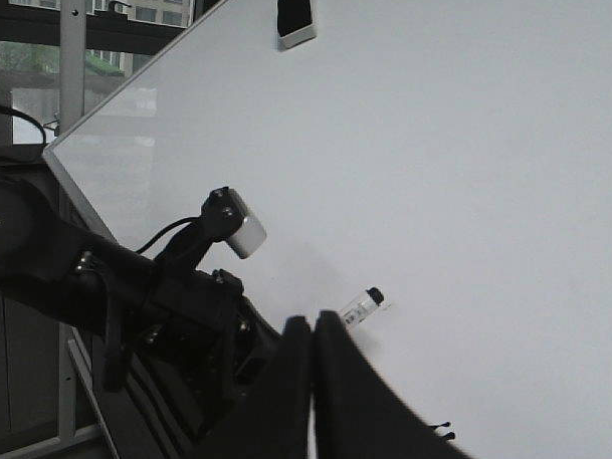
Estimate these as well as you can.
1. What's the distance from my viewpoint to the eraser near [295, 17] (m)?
0.696
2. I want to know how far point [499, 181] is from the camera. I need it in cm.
43.6
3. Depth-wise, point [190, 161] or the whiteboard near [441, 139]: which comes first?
whiteboard near [441, 139]
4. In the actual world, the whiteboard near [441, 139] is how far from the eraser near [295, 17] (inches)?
13.0
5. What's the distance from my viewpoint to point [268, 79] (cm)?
68.8
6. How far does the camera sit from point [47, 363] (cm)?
116.5
